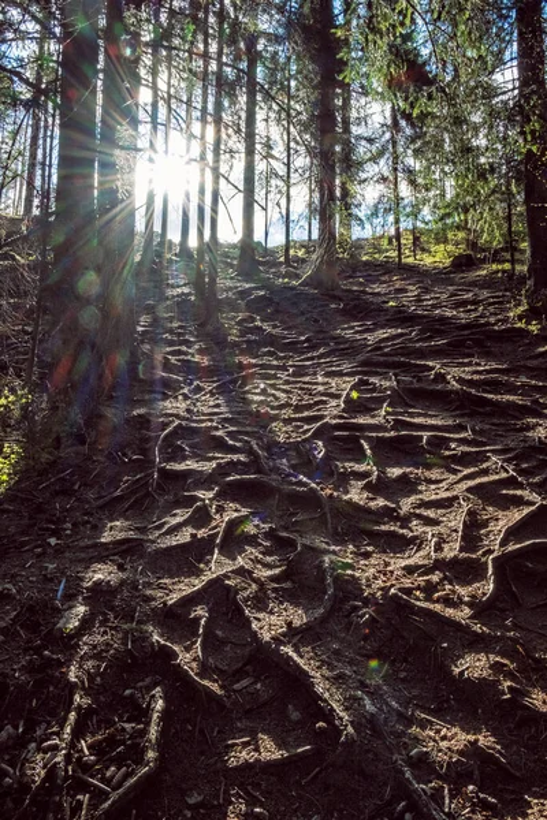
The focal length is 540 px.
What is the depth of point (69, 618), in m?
3.727
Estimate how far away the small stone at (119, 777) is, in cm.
266.4
